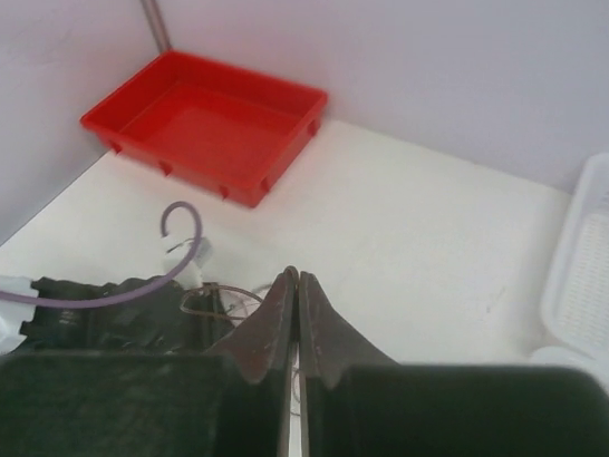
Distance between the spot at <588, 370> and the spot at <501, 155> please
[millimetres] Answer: 420 millimetres
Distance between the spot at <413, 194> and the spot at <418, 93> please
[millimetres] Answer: 182 millimetres
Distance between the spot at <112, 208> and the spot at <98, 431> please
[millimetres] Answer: 872 millimetres
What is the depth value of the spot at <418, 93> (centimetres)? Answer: 78.8 centimetres
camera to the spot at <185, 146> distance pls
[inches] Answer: 36.2 inches
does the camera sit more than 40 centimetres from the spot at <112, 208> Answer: yes
